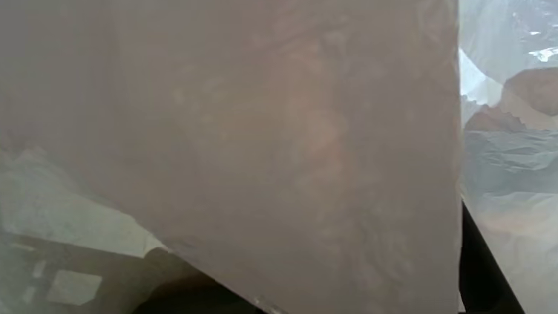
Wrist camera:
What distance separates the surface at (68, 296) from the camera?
Approx. 32.5 in
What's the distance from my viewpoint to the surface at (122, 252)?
Approx. 31.3 in
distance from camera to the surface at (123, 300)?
Approx. 32.9 in
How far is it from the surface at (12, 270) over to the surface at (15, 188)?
Approx. 5.7 in
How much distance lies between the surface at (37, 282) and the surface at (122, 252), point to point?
Approx. 5.4 in
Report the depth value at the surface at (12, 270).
Approx. 31.4 in
